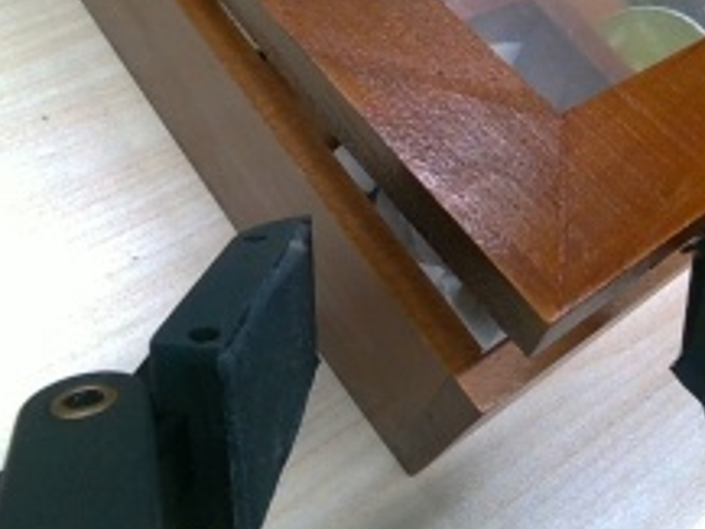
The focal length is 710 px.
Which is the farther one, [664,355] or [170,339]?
[664,355]

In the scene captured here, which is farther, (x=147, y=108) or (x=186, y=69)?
(x=147, y=108)

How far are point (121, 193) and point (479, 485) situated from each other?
10.1 cm

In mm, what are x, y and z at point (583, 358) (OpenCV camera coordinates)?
(54, 22, 160)

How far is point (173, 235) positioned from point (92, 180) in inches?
0.89

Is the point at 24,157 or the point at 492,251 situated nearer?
the point at 492,251

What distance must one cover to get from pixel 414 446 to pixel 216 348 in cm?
7.2

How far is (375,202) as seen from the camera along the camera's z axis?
104mm

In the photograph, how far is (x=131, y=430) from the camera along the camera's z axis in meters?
0.066

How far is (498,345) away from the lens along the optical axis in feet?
0.341

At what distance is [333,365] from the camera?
149 millimetres

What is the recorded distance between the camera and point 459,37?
0.091 metres

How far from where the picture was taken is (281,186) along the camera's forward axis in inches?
4.59

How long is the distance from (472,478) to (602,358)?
0.142ft

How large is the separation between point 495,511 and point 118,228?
100 millimetres

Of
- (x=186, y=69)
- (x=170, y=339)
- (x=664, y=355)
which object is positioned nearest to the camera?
(x=170, y=339)

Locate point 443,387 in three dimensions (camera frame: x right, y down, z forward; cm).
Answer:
(1.4, 1.9, 10.6)

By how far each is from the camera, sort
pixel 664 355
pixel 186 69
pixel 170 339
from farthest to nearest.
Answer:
pixel 664 355 → pixel 186 69 → pixel 170 339

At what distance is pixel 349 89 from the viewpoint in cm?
8.6

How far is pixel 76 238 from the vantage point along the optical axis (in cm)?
15.9

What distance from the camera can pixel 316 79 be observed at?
9.0 centimetres

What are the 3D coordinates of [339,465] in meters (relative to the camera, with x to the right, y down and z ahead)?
(-0.002, 0.040, 0.144)
